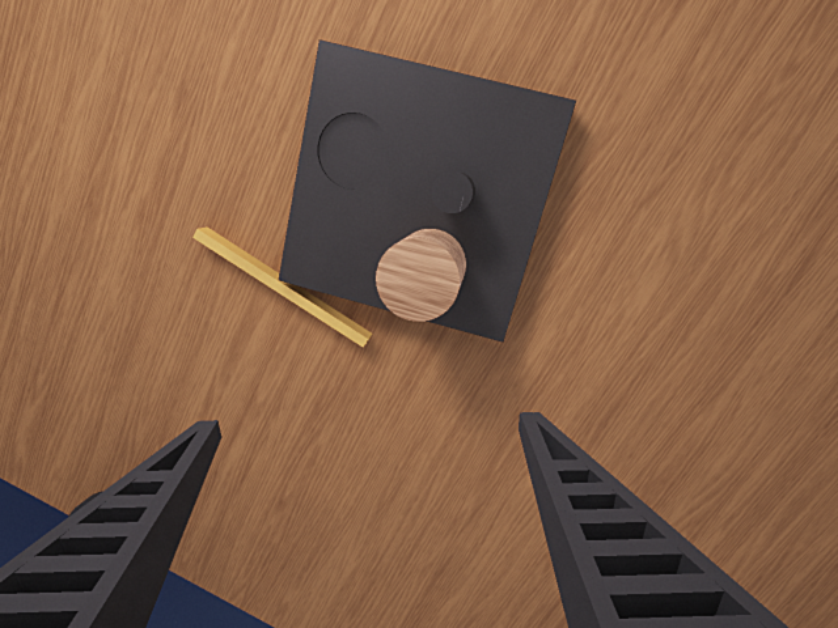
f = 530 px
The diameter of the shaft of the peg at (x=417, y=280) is 2.1 inches.
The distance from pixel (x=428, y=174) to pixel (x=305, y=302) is 5.7 inches.
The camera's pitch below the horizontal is 74 degrees.
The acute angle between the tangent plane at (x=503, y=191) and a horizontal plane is 0 degrees.
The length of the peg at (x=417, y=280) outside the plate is 2.7 inches.
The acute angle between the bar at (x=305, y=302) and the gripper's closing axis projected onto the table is 33 degrees.
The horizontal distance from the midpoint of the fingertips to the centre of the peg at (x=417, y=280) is 0.9 inches.
